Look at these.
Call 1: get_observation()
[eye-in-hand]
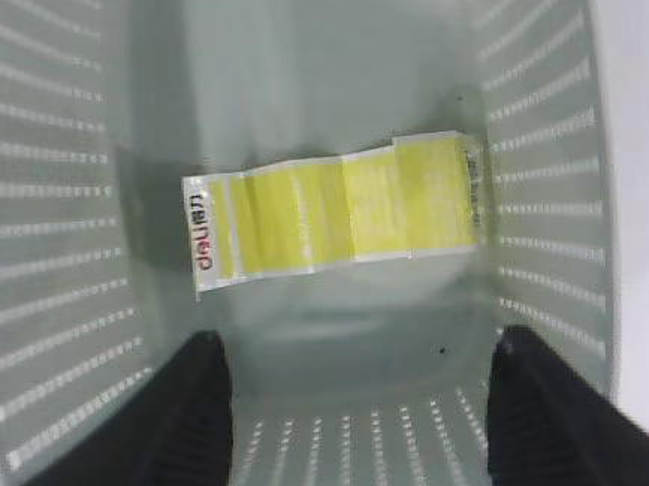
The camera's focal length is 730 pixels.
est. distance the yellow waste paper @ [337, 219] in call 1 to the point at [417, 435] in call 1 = 0.08 m.
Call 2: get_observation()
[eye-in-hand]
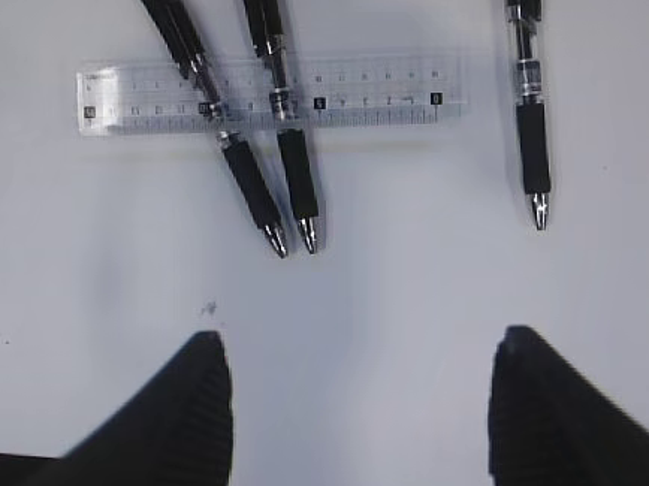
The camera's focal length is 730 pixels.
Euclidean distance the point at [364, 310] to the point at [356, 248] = 0.03 m.
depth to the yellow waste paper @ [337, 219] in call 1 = 0.25 m.
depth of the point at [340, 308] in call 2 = 0.33 m.
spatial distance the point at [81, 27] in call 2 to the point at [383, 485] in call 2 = 0.24 m.
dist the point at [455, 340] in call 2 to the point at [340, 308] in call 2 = 0.05 m.
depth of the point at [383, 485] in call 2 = 0.33 m.
